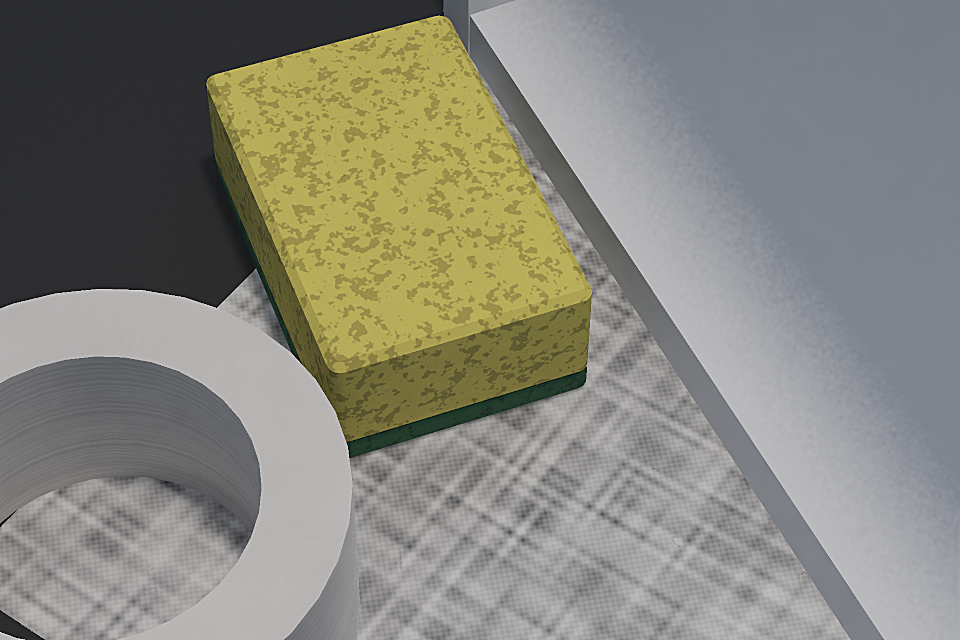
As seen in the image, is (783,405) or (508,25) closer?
(783,405)

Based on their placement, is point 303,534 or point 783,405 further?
point 783,405

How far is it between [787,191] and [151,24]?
190 millimetres

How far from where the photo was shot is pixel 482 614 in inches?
22.38

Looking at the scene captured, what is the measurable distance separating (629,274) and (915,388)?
0.260 ft

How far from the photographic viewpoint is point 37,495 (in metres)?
0.588

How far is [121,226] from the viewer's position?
2.107ft

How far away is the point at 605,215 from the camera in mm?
624

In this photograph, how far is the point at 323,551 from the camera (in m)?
0.522

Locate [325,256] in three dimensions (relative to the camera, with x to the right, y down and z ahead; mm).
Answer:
(-37, -15, 587)

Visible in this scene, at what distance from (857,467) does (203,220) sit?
187 mm

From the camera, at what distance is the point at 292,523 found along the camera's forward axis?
1.728 ft

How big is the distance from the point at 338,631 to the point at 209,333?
7.5cm

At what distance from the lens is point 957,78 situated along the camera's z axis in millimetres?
654

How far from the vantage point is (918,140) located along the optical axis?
64.0 cm

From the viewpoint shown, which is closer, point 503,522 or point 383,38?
point 503,522

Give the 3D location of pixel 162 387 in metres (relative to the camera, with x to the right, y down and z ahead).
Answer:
(-0.073, 0.016, 0.560)
